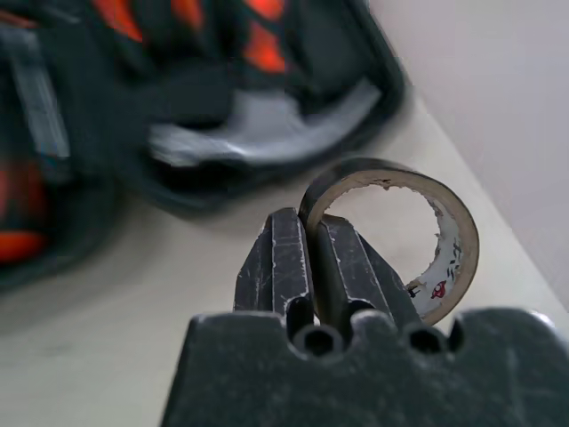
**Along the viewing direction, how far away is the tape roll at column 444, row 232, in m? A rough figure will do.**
About 0.11 m.

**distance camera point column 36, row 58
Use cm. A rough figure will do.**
Roughly 16 cm.

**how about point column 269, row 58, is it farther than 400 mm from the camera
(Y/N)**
N

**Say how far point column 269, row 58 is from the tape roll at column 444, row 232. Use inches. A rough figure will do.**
Somewhere around 5 in.

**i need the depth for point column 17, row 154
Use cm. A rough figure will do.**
About 15 cm from the camera.

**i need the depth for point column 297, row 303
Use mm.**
Roughly 63 mm.

